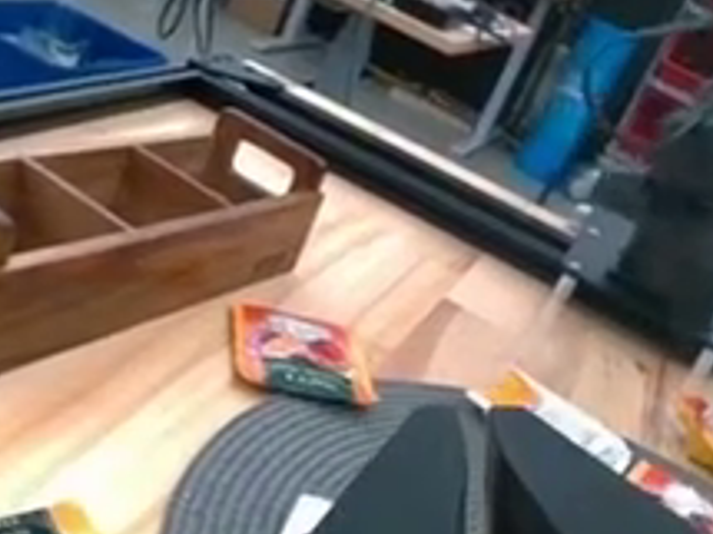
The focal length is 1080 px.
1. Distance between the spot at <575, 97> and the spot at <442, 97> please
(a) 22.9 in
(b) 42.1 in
a
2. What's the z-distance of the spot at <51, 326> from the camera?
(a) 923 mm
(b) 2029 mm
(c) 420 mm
c
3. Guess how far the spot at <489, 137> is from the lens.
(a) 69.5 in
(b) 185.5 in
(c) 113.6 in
b
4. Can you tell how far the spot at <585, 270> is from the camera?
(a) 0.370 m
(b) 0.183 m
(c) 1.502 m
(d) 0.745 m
d
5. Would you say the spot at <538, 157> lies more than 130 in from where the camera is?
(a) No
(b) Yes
b
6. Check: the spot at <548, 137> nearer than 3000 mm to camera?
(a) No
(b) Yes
a
